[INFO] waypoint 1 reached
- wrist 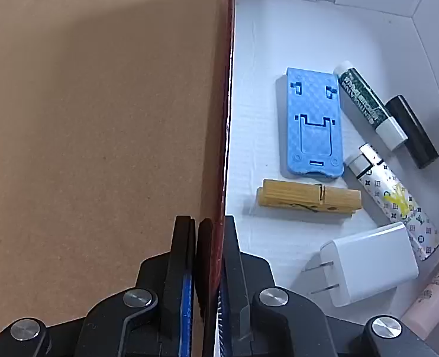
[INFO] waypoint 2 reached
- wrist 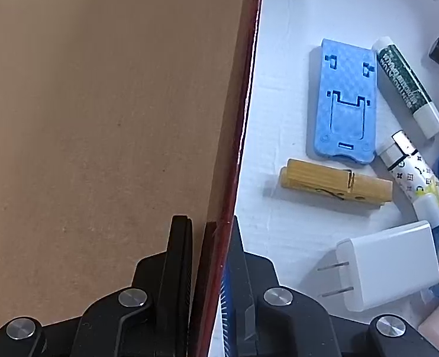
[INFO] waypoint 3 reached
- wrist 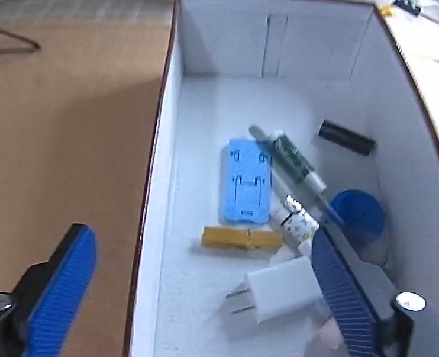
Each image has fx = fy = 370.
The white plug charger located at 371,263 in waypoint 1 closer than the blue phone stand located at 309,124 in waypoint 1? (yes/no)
yes
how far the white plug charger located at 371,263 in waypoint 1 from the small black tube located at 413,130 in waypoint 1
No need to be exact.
10 centimeters
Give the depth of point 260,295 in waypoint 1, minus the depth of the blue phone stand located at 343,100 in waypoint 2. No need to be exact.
-11 centimeters
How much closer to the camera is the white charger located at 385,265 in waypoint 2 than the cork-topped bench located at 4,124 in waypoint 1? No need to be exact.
6 centimeters
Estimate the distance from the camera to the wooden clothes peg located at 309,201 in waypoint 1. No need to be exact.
20 centimeters
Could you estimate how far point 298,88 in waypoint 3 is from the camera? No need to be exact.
37 centimeters
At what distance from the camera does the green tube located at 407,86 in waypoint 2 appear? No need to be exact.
20 centimeters
